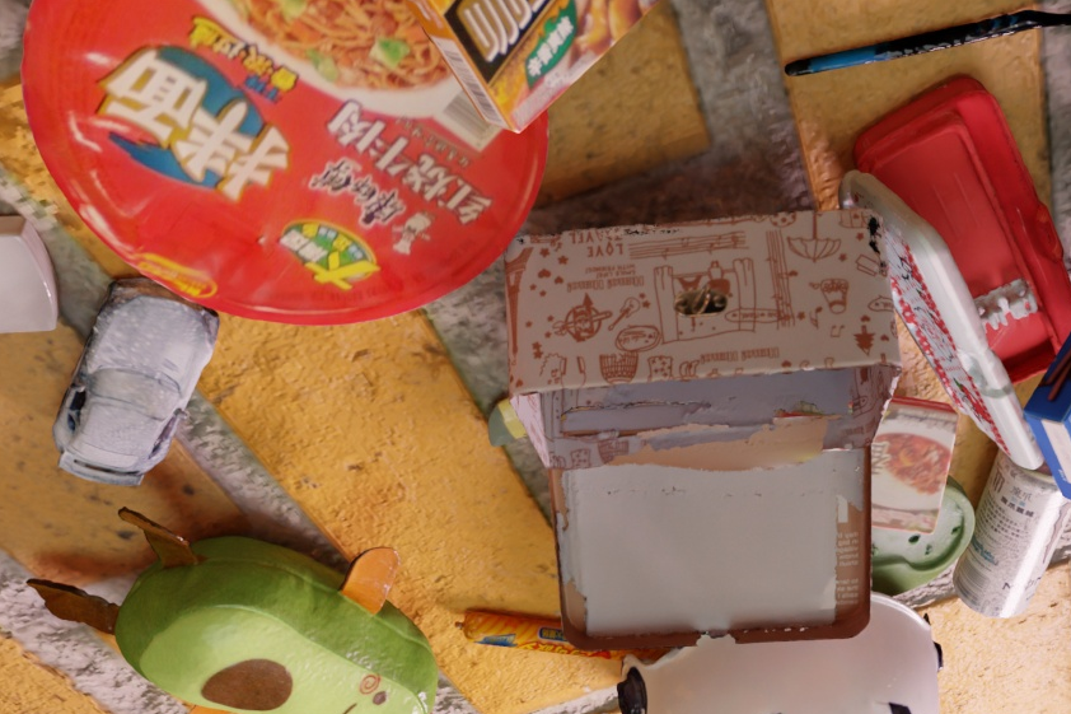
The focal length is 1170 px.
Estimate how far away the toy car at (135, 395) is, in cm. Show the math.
Opposite edges: (171, 292), (88, 480)
Actual size ≈ 10.1 cm
Size in pixels = √((171 - 88)² + (480 - 292)²) = 206 px
Depth = focal length · actual size / size in pixels = 1170 · 10.1 / 206 = 57.4 cm
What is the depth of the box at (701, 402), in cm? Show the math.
Opposite edges: (690, 223), (690, 645)
Actual size ≈ 21.8 cm
Size in pixels = 645 - 223 = 422 px
Depth = focal length · actual size / size in pixels = 1170 · 21.8 / 422 = 60.4 cm
